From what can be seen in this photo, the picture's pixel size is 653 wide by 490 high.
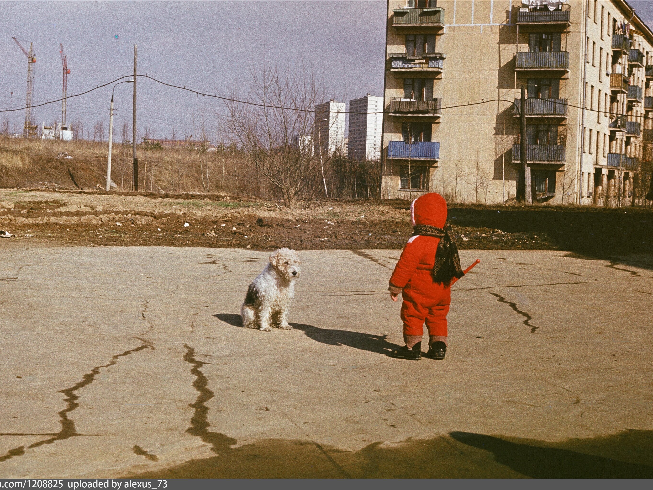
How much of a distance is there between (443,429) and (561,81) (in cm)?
4758

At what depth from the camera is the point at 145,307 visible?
24.1ft

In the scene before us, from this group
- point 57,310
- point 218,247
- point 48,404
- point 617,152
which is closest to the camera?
point 48,404

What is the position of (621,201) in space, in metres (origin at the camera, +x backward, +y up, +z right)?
(-53.39, 3.43, 23.37)

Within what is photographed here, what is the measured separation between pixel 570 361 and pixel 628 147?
228 ft

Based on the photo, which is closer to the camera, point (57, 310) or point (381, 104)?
point (57, 310)

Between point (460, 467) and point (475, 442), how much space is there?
0.40m

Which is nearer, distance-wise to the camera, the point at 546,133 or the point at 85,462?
the point at 85,462

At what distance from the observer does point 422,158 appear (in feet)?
158

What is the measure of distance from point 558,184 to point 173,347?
150 ft

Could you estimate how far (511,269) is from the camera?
11.0 metres

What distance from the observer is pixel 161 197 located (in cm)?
2877

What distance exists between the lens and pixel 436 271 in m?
5.69

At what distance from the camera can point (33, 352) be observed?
5402mm

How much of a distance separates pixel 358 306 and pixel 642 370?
3428 millimetres

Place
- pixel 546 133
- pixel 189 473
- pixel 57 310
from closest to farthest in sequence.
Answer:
pixel 189 473 → pixel 57 310 → pixel 546 133

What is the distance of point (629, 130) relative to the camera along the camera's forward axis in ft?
208

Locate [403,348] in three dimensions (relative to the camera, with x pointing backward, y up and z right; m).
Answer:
(-5.76, -0.89, 0.66)

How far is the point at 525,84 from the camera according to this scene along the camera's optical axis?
47235 millimetres

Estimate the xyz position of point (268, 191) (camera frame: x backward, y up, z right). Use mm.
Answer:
(-32848, 2634, -2857)

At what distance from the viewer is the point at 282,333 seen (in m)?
6.54

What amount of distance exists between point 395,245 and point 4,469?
11605 mm

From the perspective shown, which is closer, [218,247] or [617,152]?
[218,247]
